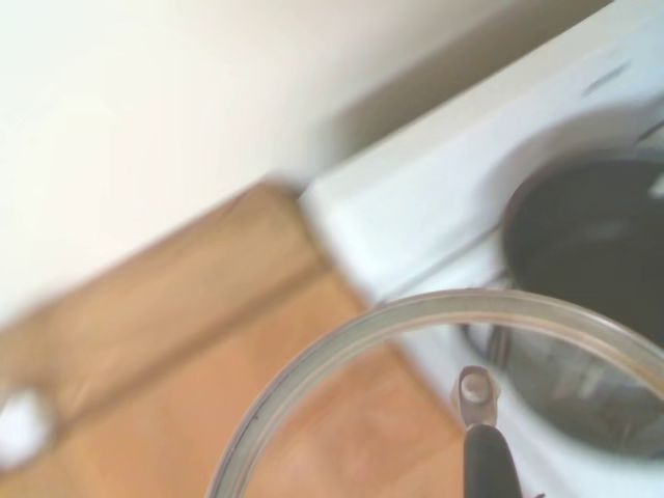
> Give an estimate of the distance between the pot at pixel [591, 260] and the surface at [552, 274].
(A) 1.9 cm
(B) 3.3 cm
(B)
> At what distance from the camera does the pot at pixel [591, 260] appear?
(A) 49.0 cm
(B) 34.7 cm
(A)
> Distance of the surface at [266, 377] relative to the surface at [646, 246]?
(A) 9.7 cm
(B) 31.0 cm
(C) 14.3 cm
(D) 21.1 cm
(B)
